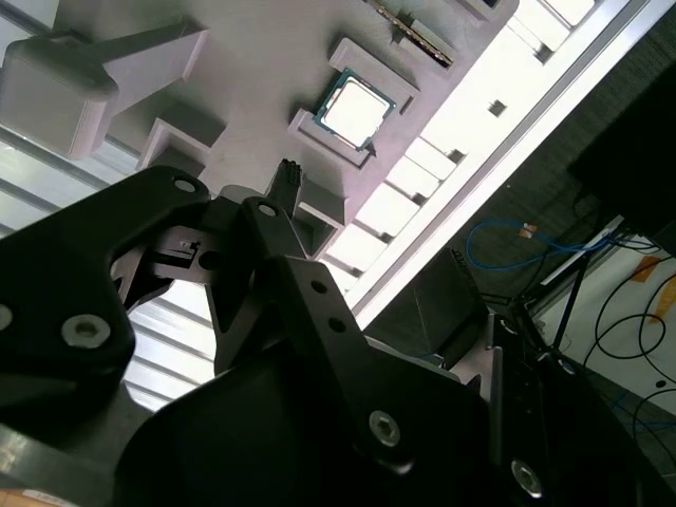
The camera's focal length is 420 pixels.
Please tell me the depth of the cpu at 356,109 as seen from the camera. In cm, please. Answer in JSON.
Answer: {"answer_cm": 25.3}
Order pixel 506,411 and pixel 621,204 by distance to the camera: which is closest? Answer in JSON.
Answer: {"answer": "pixel 506,411"}
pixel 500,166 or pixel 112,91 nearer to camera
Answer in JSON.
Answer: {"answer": "pixel 112,91"}
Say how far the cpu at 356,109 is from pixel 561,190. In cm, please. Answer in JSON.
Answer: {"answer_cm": 119.3}
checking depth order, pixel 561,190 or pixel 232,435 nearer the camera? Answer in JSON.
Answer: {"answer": "pixel 232,435"}
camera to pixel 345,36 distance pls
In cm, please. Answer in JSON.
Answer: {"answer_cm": 24.3}
